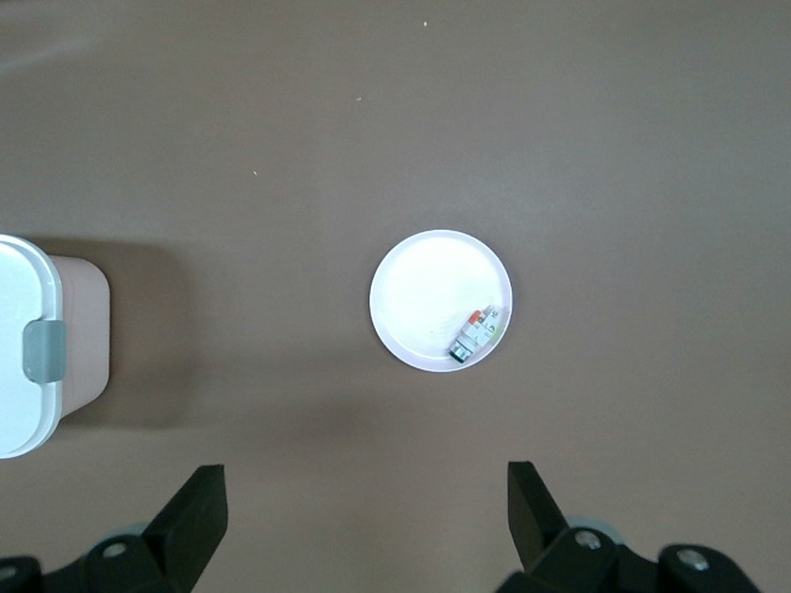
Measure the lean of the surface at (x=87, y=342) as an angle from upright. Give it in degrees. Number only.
10
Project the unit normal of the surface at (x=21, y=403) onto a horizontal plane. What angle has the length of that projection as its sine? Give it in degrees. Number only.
6
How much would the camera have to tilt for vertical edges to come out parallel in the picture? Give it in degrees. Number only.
86
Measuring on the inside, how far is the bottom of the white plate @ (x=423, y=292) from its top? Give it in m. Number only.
0.015
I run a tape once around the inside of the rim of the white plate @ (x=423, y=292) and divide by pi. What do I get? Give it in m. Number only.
0.172
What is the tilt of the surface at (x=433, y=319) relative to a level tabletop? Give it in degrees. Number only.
1
